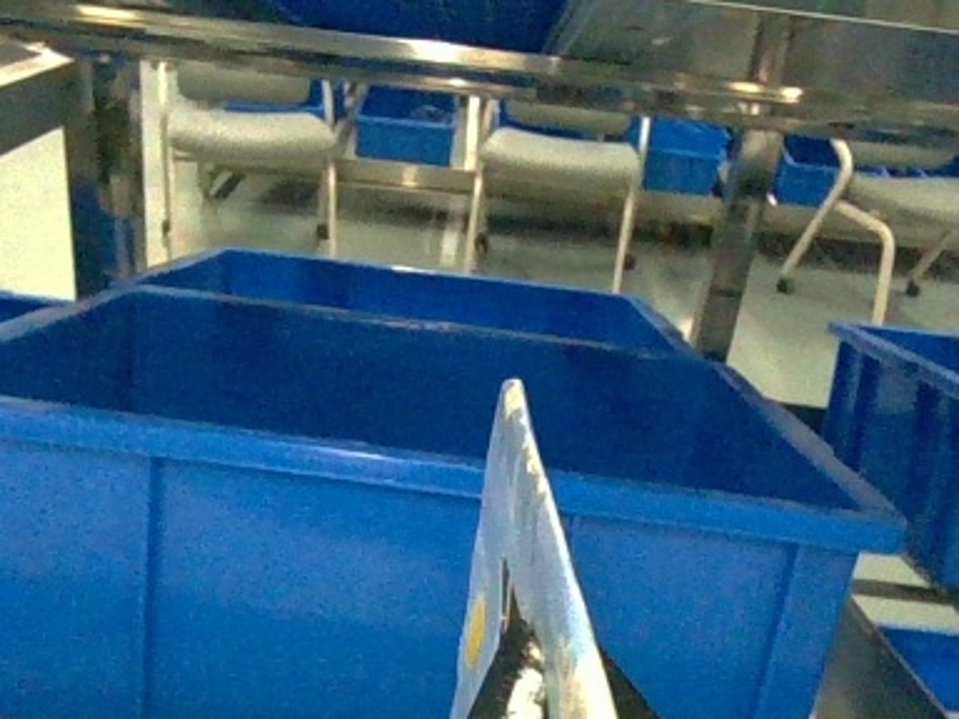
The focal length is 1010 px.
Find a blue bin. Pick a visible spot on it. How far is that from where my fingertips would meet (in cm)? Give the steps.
Where the fingertips would meet: at (539, 660), depth ≈ 10.0 cm
Blue bin: at (523, 308), depth ≈ 106.2 cm
Forward = object depth − fingertip depth = 106.2 − 10.0 = 96.2 cm
Right of the fingertips ≈ 6.6 cm
Down from the fingertips ≈ -15.4 cm
Total distance = √(forward² + right² + down²) = √(96.2² + 6.6² + (-15.4)²) = 97.6 cm
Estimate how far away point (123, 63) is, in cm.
100.1
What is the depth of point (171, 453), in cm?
44.0
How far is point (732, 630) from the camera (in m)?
0.465
